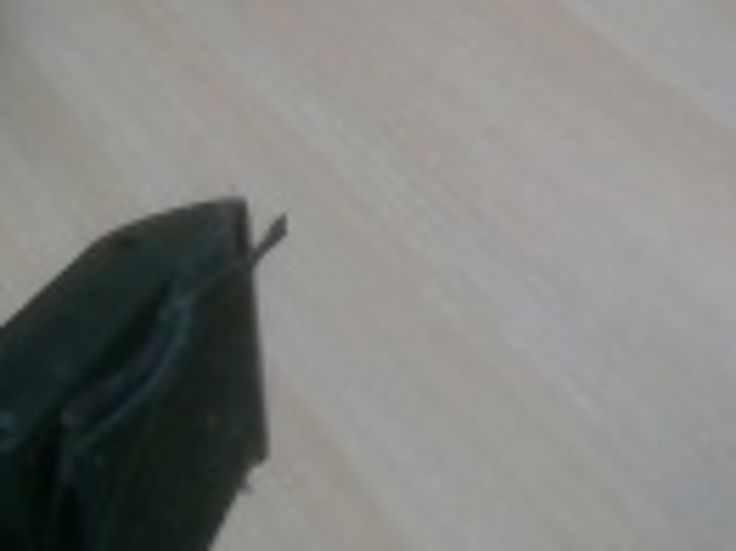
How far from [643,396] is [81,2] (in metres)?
0.155

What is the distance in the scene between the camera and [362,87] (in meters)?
0.228

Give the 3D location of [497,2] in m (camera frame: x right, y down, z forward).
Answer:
(0.025, -0.052, 0.229)

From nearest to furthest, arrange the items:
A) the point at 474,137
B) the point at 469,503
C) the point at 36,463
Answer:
the point at 36,463 → the point at 469,503 → the point at 474,137

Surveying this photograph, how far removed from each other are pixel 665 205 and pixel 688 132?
0.015 m

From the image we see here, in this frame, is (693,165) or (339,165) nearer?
(693,165)

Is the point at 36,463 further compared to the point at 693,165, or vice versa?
the point at 693,165

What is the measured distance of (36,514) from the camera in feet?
0.227

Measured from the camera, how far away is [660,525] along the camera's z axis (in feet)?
0.543

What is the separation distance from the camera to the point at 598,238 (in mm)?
193

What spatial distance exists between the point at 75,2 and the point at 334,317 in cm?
10.7

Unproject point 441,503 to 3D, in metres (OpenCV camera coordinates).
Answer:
(0.011, 0.033, 0.179)

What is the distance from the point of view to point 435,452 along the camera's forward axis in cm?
18.4

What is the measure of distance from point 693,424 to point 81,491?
0.118 meters

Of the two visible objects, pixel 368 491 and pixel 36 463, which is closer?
pixel 36 463

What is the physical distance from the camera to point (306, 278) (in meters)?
0.209

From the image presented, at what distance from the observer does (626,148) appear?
0.658 ft

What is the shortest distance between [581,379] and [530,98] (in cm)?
5.7

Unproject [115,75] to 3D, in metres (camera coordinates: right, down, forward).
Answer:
(-0.049, -0.040, 0.252)

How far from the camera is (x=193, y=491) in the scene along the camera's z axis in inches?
3.46

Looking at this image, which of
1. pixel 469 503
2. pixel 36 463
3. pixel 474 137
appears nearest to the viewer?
pixel 36 463

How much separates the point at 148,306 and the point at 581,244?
0.395 ft

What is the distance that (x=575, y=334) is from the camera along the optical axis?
186mm
